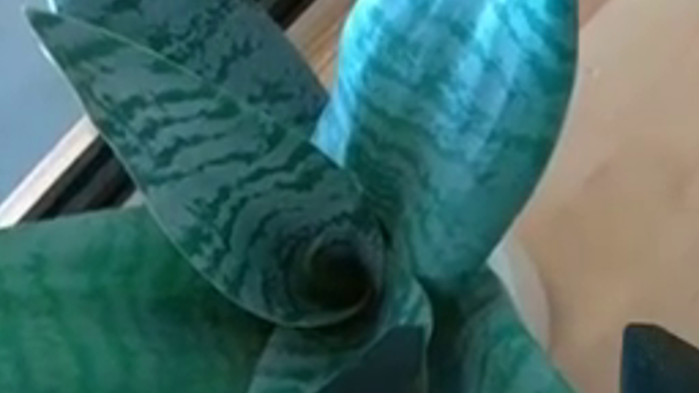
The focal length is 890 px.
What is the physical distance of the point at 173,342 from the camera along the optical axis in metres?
0.215

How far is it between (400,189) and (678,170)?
6.46 inches

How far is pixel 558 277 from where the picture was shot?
32.6 cm

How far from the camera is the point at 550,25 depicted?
136 millimetres

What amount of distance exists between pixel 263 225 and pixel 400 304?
0.038 metres

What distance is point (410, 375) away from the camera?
0.292 feet

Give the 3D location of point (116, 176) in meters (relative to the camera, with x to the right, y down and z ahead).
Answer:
(-0.098, -0.009, 0.394)

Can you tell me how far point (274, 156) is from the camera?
7.73 inches

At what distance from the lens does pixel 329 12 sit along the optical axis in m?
0.383

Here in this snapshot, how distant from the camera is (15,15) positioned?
1.580 m

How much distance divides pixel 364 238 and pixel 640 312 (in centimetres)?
13.8

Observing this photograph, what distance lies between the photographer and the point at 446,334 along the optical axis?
19.2 cm

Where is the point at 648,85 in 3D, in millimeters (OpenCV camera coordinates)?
(115, -42, 327)

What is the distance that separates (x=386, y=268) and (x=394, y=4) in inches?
3.03

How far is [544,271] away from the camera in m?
0.328

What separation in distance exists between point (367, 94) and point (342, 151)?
26 millimetres

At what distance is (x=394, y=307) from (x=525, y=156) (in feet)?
0.183

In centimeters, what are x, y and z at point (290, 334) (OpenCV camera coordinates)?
(-1.4, 3.5, 22.6)
